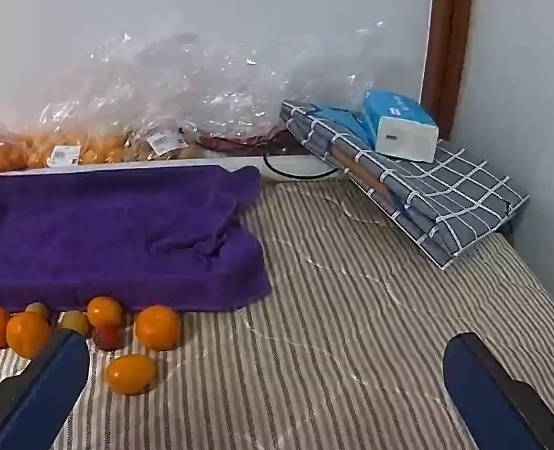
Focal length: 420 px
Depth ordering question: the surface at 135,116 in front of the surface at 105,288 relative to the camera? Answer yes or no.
No.
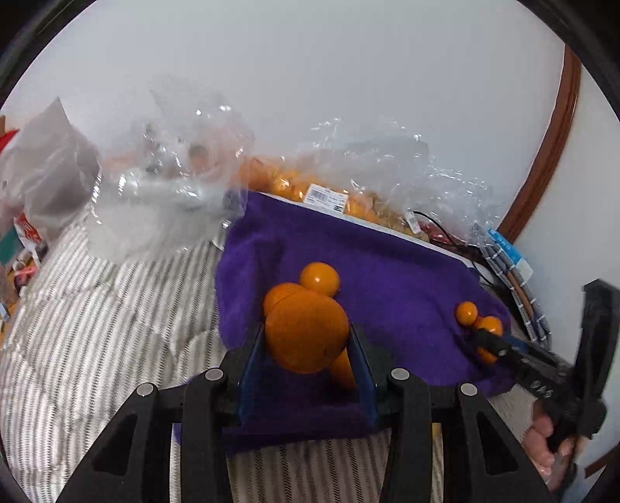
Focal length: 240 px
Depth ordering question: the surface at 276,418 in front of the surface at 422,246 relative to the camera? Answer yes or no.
Yes.
